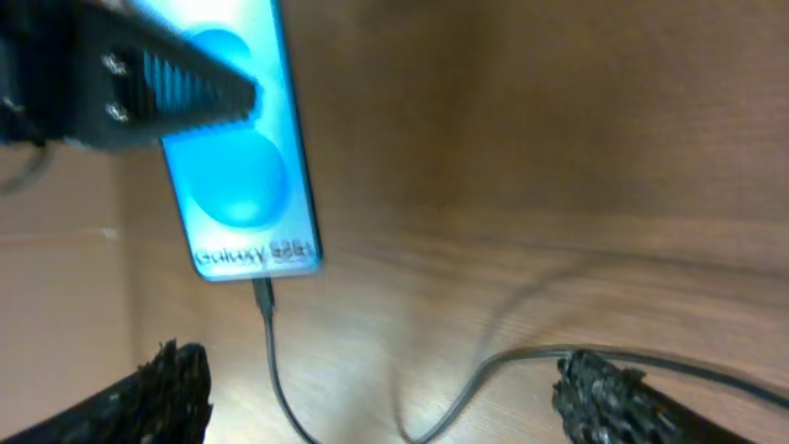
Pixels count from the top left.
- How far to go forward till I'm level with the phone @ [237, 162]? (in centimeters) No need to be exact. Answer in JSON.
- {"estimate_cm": 13}
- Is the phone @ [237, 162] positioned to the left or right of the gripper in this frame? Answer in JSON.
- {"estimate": "left"}
